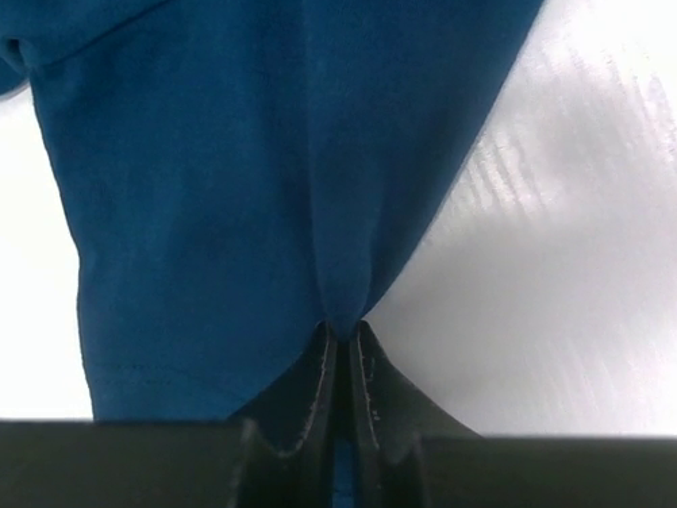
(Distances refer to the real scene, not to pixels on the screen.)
(1) Can you measure the spot at (280, 80) to the spot at (143, 237)?
Solution: 65 mm
(2) What's the camera's distance to the spot at (665, 283)?
Solution: 119 mm
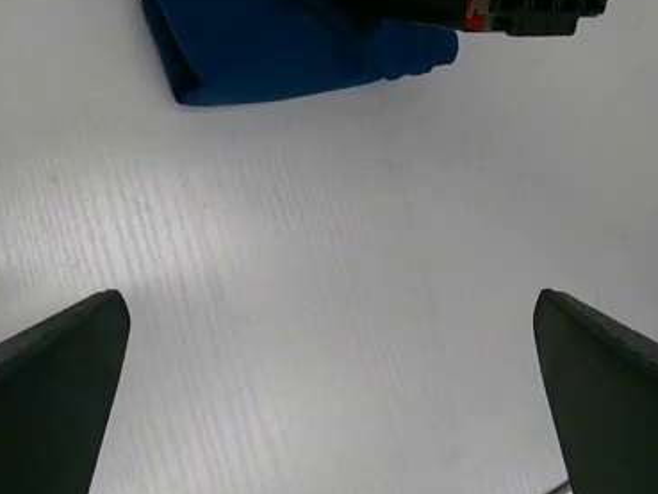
(3) Can you measure the spot at (291, 168) to the spot at (503, 277)?
Solution: 138 mm
(4) What's the camera's distance to the spot at (300, 334)?
Solution: 319 mm
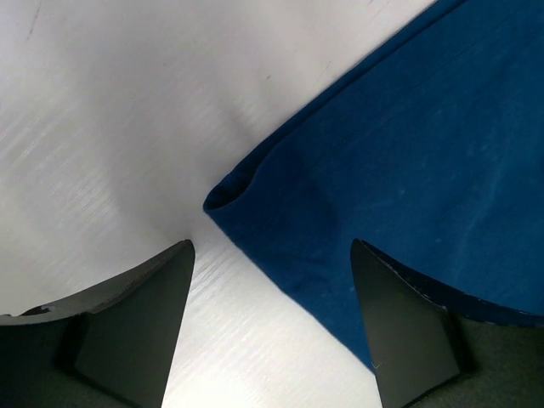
(5) Can you measure the spot at (425, 85) to the spot at (444, 32)?
Solution: 23 mm
(6) What's the camera's distance to the spot at (127, 305)?
Solution: 85 mm
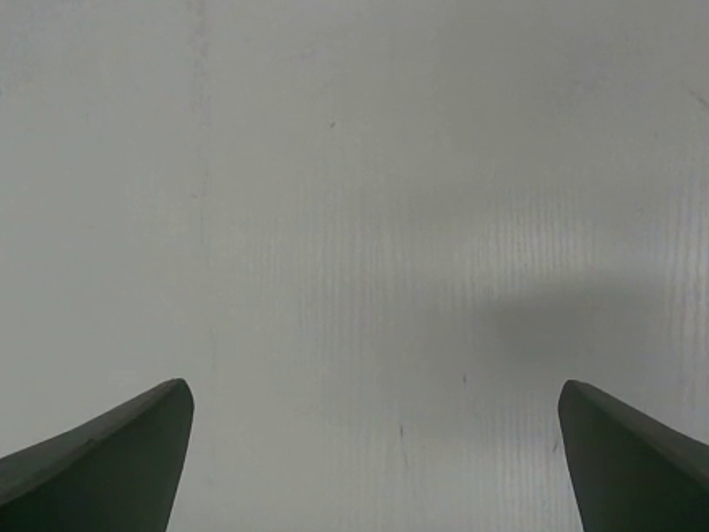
(7) Can you measure the spot at (22, 279) to the spot at (549, 320)?
Solution: 362 mm
(8) What's the camera's distance to the spot at (609, 157)?
Solution: 306 mm
